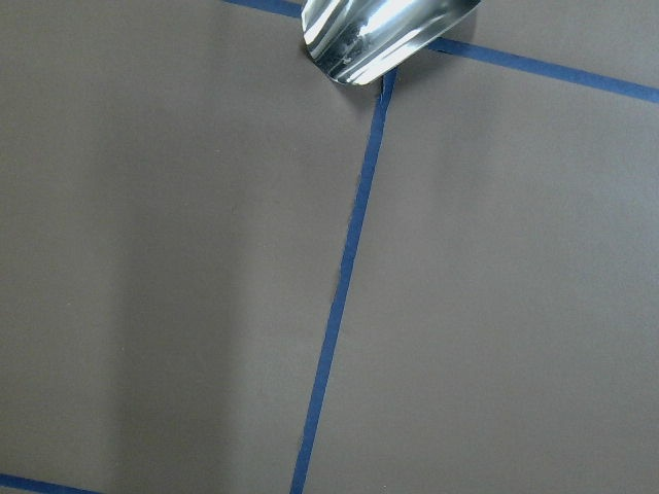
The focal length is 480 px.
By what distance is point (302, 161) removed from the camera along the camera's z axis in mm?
357

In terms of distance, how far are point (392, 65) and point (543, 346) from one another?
9.64 inches

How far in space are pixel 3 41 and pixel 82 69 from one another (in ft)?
0.195

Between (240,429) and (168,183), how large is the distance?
0.200 meters

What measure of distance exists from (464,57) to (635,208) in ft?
0.581

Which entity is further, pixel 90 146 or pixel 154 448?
pixel 154 448

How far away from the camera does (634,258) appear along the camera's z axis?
0.372 meters

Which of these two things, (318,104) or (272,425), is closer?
(318,104)

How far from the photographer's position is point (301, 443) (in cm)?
38.0

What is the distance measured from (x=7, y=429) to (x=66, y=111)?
25.1 centimetres

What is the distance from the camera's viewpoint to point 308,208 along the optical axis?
360mm

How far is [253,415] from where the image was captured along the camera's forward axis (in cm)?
37.6

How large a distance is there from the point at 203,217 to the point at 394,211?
0.145m

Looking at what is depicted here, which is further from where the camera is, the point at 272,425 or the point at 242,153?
the point at 272,425

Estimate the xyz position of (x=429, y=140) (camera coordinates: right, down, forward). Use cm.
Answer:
(7.4, -7.9, 35.8)

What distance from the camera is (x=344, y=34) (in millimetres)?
331

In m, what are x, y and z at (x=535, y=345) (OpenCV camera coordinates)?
(0.163, 0.079, 0.377)

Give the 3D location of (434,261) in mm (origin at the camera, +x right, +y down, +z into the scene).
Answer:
(80, 13, 368)

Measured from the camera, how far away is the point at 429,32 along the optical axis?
32.1 cm

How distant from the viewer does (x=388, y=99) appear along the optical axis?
0.354 meters

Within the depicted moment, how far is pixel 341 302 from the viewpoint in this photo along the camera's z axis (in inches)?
14.52
